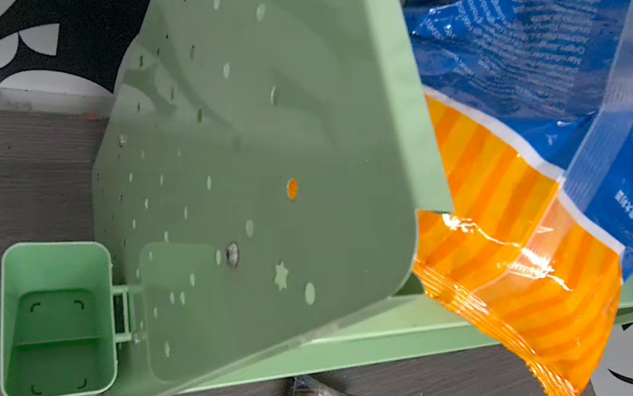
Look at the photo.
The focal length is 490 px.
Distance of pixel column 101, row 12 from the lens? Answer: The distance from the camera to pixel column 101, row 12 is 42.0 cm.
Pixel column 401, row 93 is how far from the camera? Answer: The depth at pixel column 401, row 93 is 11.6 cm.
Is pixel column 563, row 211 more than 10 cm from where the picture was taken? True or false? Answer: true
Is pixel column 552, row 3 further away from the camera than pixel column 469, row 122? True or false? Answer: true
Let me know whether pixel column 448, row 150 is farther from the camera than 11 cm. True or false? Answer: true
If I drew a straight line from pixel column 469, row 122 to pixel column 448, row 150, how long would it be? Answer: The Euclidean distance from pixel column 469, row 122 to pixel column 448, row 150 measures 1.4 cm.
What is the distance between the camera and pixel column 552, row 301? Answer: The distance from the camera to pixel column 552, row 301 comes out to 18.8 cm.
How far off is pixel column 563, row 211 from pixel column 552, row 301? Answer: The vector from pixel column 552, row 301 to pixel column 563, row 211 has a length of 3.2 cm.
